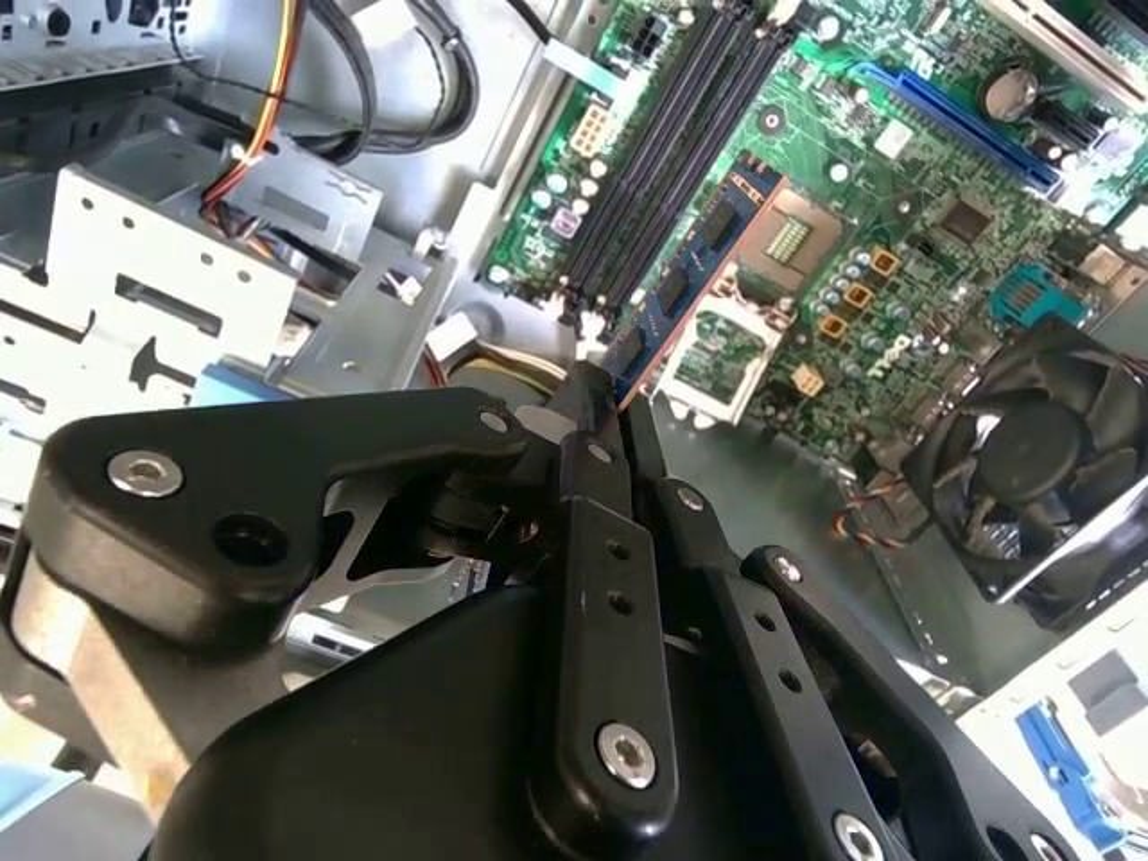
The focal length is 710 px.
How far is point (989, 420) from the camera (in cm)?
30.0
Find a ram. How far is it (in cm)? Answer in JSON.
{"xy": [693, 269], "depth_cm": 14.4}
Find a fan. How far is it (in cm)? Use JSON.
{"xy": [1041, 465], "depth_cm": 26.9}
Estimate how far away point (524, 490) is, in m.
0.111
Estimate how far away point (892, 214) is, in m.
0.323
